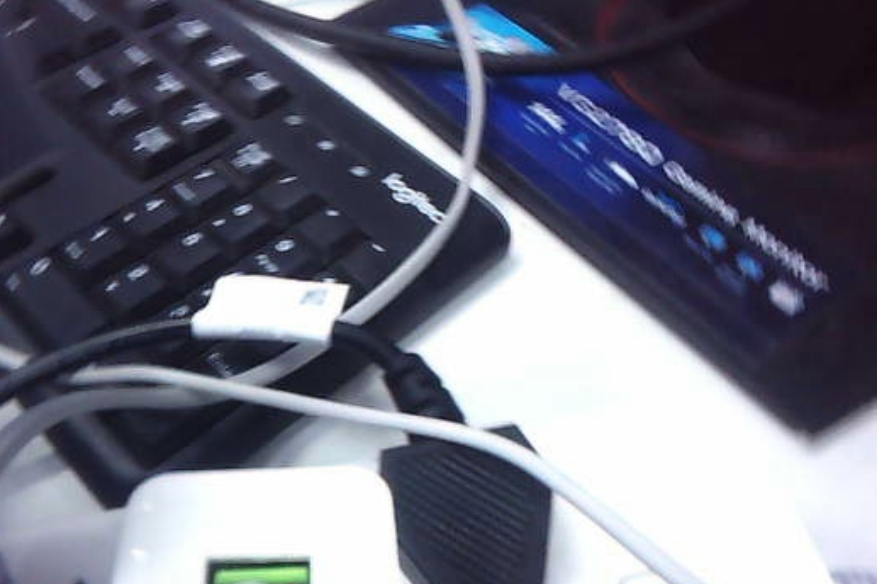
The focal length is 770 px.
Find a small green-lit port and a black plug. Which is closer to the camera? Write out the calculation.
Small green-lit port: at (275, 572), depth ≈ 8.5 cm
Black plug: at (472, 513), depth ≈ 15.2 cm
Depths: 8.5 < 15.2
Closer to the camera: small green-lit port
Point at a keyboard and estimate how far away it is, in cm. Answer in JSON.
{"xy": [211, 162], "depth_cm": 24.7}
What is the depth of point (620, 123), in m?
0.283
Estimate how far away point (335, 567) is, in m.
0.085
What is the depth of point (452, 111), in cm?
28.4
